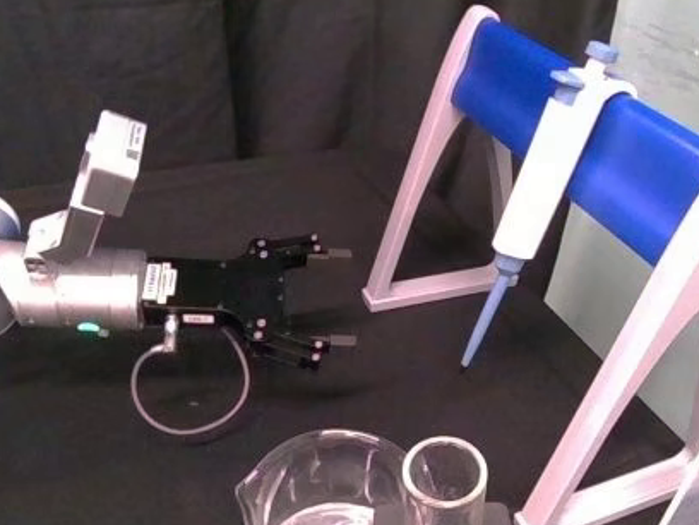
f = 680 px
In camera coordinates, point column 451, row 81 has a depth of 55.5 centimetres.
Of the two, point column 242, row 229 and point column 292, row 335, the farther is point column 242, row 229.
The scene depth at point column 326, row 512 is 40.5 centimetres.
From the lens, point column 619, row 227 is about 39.1 centimetres away.
